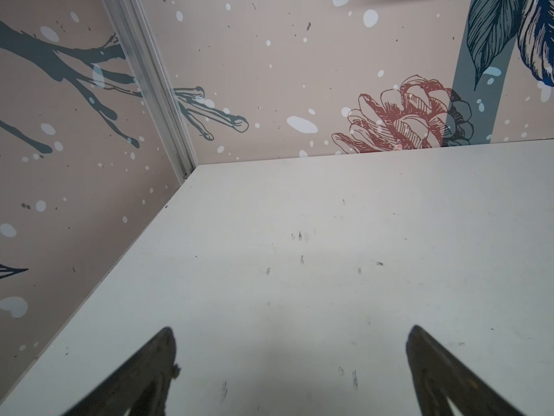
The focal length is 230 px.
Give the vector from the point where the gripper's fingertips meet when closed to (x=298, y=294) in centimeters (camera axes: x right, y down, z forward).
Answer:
(1.7, 3.0, 13.2)

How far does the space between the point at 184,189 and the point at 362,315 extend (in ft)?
1.15

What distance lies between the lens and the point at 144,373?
0.08 metres

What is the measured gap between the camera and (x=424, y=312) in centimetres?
19.3

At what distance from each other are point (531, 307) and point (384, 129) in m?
0.34

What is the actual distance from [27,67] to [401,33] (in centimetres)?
51.0

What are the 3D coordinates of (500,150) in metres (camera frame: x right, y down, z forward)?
(0.371, -0.089, 0.364)

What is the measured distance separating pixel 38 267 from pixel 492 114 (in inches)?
28.03

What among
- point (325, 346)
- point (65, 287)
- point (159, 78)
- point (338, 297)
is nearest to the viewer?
point (325, 346)

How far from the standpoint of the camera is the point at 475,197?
29.0 cm

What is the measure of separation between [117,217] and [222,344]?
0.942ft

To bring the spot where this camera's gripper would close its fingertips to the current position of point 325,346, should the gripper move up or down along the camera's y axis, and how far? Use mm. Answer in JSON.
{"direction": "down", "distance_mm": 55}

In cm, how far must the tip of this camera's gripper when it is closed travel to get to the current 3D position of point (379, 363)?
12.0

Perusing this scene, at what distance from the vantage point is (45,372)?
0.694 ft

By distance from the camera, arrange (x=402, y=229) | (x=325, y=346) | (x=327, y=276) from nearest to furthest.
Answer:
1. (x=325, y=346)
2. (x=327, y=276)
3. (x=402, y=229)

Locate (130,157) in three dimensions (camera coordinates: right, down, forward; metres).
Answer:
(-0.248, -0.081, 0.407)

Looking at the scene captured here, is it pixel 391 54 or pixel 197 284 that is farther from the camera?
pixel 391 54

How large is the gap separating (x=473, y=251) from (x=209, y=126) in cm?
47.4

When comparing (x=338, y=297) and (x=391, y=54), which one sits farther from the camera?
(x=391, y=54)

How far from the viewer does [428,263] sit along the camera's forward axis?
0.749 ft

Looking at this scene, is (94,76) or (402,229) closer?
(402,229)

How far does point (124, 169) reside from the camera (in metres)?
0.40

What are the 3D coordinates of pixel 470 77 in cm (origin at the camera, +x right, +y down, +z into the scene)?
(33.5, -21.1, 38.1)

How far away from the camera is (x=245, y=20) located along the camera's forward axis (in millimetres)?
387

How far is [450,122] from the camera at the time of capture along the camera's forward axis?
1.375ft

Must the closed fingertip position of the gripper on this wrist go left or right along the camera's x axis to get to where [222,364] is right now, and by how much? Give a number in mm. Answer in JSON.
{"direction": "left", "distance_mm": 48}

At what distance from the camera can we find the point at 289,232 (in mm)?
296
